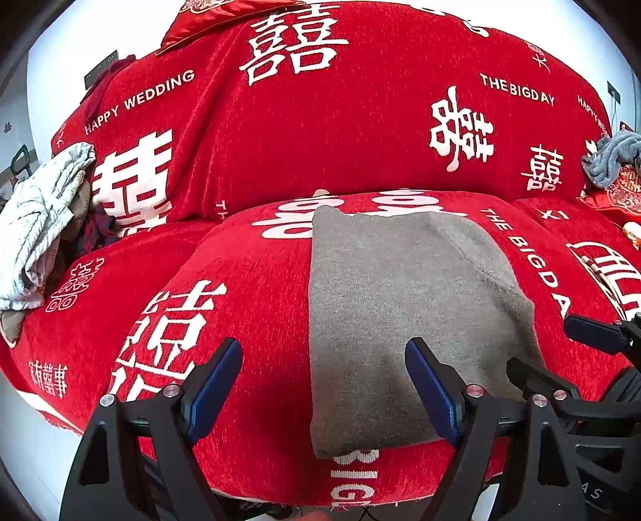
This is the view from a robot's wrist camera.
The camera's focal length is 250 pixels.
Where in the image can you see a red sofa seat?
248,281
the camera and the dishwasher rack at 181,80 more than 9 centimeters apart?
No dishwasher rack in view, so I can't say.
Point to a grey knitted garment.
401,313
